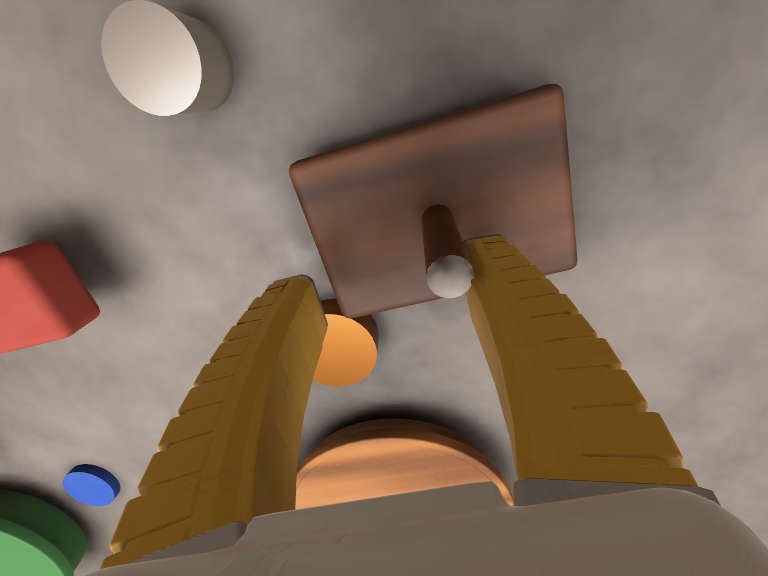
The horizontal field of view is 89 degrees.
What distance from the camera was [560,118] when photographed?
0.169m

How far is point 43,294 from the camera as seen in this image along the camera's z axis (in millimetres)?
197

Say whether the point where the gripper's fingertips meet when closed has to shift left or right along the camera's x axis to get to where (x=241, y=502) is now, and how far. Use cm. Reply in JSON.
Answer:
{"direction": "left", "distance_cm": 2.8}

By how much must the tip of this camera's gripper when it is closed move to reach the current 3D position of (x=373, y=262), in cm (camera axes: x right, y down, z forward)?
(-0.8, -1.4, 3.6)

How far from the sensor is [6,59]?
0.197 metres

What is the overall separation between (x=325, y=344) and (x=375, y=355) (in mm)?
31

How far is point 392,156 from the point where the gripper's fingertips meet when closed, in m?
0.063

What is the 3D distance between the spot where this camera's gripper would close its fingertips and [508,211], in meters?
0.072

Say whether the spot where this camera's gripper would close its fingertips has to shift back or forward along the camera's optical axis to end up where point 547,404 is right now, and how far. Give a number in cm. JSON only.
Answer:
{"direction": "back", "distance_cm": 9.7}

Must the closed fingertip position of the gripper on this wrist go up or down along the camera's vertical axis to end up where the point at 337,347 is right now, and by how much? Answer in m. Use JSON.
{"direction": "down", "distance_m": 0.036}

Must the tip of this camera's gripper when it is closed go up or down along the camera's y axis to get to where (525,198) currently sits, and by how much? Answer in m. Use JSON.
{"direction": "up", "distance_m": 0.044}

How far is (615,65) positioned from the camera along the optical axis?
0.182m

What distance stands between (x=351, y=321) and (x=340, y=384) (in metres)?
0.048

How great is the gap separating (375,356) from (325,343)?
0.032m

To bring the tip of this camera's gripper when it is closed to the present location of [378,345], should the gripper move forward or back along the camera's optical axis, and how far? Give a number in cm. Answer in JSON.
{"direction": "forward", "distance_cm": 9.2}

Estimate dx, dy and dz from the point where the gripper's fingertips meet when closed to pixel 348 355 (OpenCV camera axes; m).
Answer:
(-0.025, 0.041, 0.072)

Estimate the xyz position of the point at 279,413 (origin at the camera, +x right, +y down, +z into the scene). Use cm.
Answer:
(-2.8, 3.3, 10.3)

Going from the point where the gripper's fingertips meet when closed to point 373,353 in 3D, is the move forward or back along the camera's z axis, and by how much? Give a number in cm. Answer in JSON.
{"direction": "forward", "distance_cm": 7.0}

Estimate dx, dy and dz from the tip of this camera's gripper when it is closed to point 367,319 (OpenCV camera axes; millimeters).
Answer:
(-13, 19, 73)

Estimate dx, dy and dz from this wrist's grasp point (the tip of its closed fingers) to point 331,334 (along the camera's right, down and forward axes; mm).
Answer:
(-34, 27, 66)
